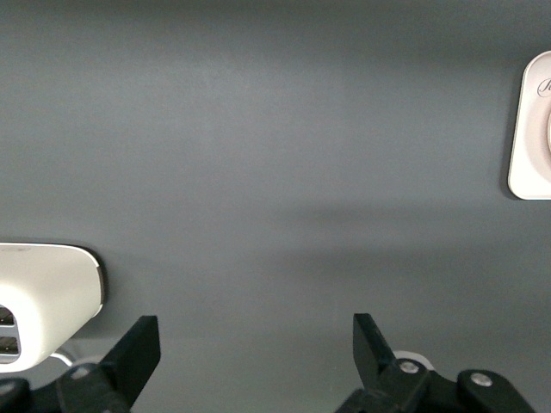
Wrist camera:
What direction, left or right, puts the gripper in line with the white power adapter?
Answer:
left
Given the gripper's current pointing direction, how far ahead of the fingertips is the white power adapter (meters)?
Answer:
approximately 0.276 m
